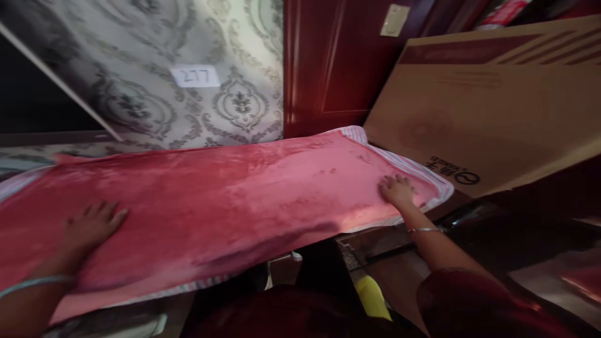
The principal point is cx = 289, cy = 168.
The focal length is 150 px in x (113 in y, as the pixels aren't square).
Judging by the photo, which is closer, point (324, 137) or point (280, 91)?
point (280, 91)

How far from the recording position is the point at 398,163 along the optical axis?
25.62 inches

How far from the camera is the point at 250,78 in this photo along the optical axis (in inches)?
21.59

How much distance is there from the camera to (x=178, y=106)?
1.836ft

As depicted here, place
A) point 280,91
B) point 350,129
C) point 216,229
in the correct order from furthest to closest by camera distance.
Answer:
point 350,129
point 280,91
point 216,229

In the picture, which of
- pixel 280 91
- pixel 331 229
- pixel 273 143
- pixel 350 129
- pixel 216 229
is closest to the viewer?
pixel 216 229

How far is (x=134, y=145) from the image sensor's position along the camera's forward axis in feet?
2.065

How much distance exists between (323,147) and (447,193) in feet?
1.694

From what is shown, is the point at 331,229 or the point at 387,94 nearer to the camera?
the point at 331,229

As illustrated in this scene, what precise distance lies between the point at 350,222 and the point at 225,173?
0.448 m

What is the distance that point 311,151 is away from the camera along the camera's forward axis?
2.234 ft

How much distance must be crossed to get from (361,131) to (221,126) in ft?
2.402

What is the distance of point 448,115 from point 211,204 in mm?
825

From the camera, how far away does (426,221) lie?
0.356m

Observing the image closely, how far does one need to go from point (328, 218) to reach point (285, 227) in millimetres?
113

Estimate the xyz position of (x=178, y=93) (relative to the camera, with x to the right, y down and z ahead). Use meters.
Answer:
(-0.386, -0.346, 0.525)

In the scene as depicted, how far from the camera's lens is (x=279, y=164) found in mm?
588

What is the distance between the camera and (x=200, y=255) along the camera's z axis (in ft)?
1.053

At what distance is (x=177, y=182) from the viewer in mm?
487

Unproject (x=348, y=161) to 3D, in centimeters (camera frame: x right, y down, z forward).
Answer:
(24.4, -4.0, 62.2)

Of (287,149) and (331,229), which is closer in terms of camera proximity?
(331,229)

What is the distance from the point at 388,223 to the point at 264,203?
2.120 ft

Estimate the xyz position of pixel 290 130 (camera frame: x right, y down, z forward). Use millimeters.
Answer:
(4, -261, 768)
